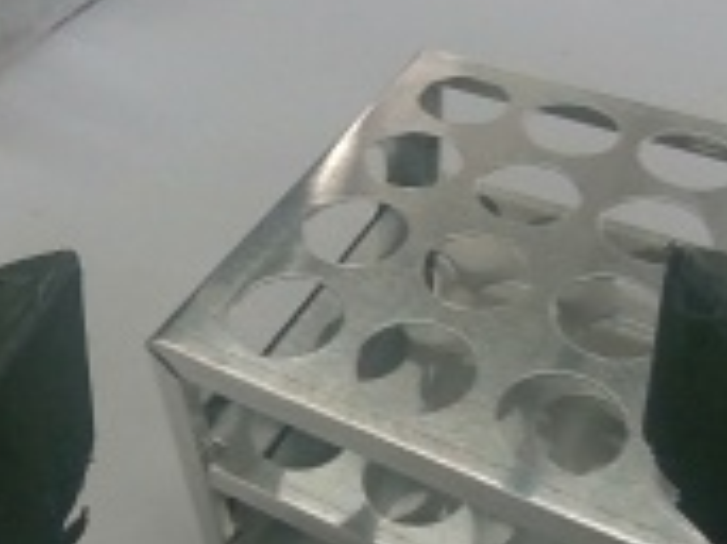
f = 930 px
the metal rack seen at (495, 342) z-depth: 0.15 meters.
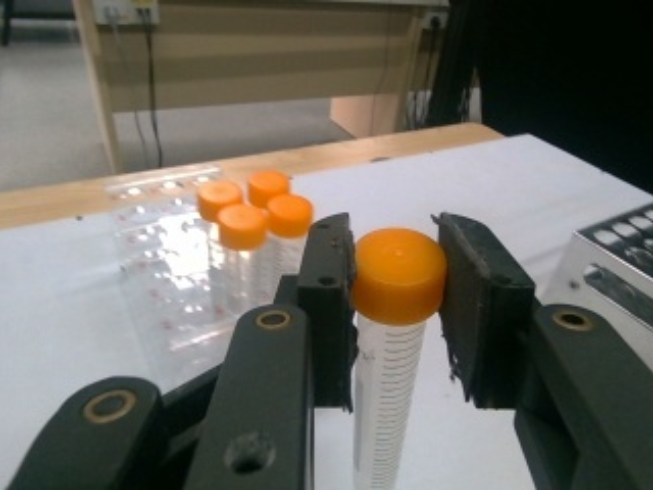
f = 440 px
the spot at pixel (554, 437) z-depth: 0.07 meters.
